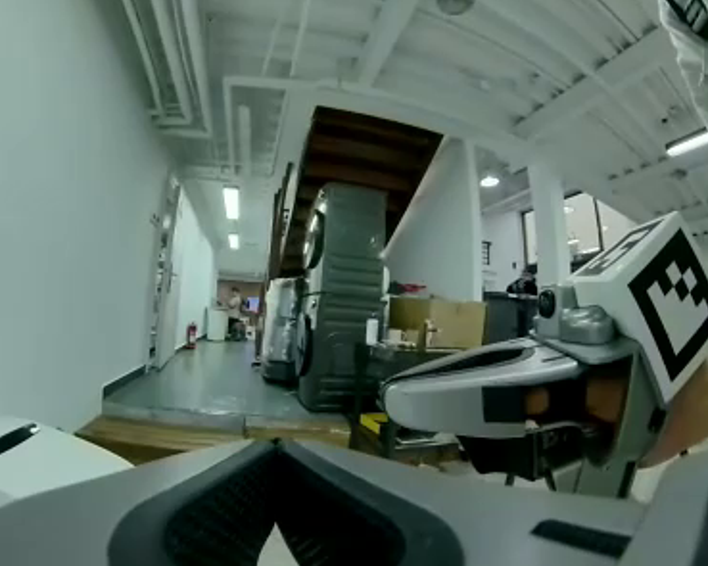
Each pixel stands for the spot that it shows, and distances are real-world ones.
distance from point (380, 104) to point (171, 142) is roughly 1.80 metres
Between point (89, 407) and point (426, 158), the distance is 3.44 metres.
The picture puts point (154, 336) at a depth of 2.34 metres.
The camera's distance to point (246, 288) comes out to 3.51 metres.
